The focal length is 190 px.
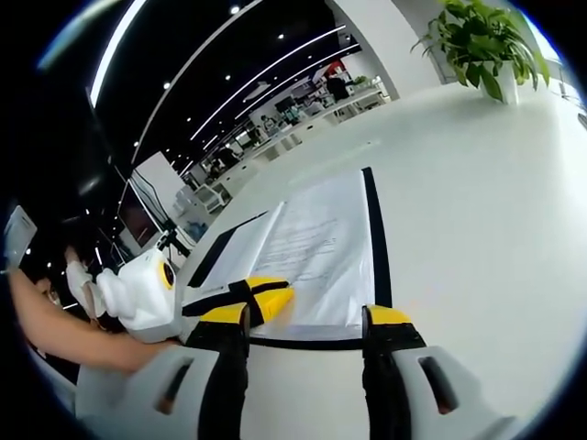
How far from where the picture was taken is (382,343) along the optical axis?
0.06m

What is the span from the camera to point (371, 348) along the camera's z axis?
2.62 inches

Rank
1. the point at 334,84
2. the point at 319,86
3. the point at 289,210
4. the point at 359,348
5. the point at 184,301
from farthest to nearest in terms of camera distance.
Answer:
1. the point at 319,86
2. the point at 334,84
3. the point at 289,210
4. the point at 184,301
5. the point at 359,348

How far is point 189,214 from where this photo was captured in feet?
11.46

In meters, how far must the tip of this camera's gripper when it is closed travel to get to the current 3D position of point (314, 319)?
0.04

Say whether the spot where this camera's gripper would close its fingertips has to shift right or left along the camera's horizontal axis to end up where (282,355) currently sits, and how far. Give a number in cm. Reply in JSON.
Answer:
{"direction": "left", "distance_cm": 2.3}

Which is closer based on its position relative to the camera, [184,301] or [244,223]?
[184,301]

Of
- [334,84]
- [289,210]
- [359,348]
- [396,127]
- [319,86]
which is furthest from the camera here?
[319,86]

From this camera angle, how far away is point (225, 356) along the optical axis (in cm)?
5.9

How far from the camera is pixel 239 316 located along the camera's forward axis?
8.9 cm

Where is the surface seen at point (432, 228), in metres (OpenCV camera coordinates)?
(0.138, 0.005, 0.170)

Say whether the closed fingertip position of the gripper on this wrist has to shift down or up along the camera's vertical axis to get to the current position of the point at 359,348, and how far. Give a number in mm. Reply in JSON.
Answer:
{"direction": "down", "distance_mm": 38}

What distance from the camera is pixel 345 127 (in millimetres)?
781

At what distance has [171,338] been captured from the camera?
0.416 ft

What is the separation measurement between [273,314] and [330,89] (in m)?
4.73

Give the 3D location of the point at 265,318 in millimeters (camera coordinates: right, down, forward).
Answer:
(-35, 94, 173)

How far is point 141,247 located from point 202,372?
0.97 meters

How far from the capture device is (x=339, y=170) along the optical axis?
16.77 inches

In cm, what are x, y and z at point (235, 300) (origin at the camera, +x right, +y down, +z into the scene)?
(-7.1, 8.2, 18.8)

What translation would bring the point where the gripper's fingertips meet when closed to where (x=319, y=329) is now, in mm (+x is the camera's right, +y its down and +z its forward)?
(12, 30, 25)

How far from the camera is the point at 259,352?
0.17 metres

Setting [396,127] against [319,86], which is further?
[319,86]

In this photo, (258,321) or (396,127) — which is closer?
(258,321)

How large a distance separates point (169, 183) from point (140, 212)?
4.15 meters

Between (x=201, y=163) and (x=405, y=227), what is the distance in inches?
230.94

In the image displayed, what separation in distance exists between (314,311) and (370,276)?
6.2 centimetres

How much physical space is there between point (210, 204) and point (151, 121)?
2132 mm
